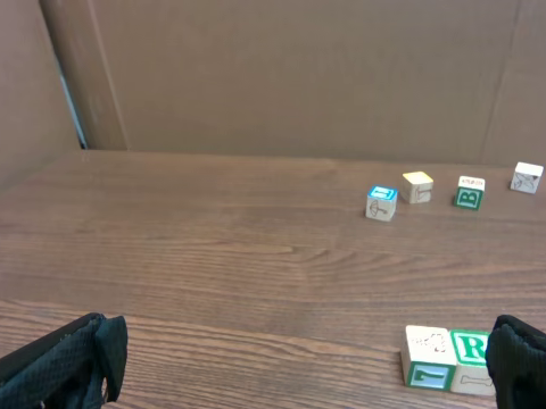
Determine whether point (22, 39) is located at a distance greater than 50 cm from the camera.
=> yes
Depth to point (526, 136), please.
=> 52.8 cm
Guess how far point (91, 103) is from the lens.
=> 69.8 cm
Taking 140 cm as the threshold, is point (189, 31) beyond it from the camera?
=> no
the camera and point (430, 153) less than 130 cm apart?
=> yes
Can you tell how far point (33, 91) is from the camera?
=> 62.1 cm
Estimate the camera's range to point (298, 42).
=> 54.6 cm
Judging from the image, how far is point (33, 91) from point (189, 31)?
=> 27.8 cm
